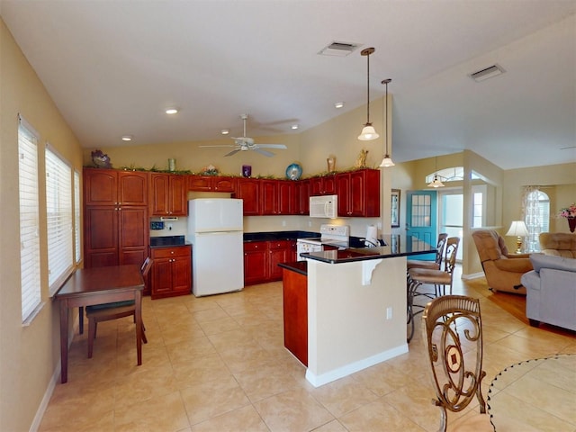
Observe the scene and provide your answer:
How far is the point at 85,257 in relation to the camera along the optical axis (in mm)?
4547

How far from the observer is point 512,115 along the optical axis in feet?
14.2

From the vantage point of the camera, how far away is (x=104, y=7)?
177cm

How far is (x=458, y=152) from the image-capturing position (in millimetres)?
6539

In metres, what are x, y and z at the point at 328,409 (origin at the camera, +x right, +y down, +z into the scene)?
(0.31, 1.44, 2.17)

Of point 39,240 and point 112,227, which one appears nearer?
point 39,240

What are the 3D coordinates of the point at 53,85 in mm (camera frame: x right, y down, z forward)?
(-2042, -1133, 2529)

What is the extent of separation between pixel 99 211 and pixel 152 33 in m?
3.48

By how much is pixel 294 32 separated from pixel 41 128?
222 centimetres

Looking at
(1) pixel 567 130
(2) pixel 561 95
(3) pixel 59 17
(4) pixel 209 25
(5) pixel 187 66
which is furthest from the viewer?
(1) pixel 567 130

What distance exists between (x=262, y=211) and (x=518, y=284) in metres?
4.75

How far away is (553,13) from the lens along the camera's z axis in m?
2.55

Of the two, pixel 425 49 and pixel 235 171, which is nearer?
pixel 425 49

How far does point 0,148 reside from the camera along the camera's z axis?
1.53 metres

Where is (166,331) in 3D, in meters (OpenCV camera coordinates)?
(-1.52, 1.44, 3.62)

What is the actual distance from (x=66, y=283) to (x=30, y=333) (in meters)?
1.14

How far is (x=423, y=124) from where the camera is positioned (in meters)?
5.00

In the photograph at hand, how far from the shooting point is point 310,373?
2.53 m

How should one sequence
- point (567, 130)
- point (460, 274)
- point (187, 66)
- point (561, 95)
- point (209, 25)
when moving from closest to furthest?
1. point (209, 25)
2. point (187, 66)
3. point (561, 95)
4. point (567, 130)
5. point (460, 274)

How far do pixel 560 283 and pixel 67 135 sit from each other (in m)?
6.08

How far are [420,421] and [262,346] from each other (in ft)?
5.55

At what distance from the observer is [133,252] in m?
4.93

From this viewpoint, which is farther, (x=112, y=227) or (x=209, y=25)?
(x=112, y=227)
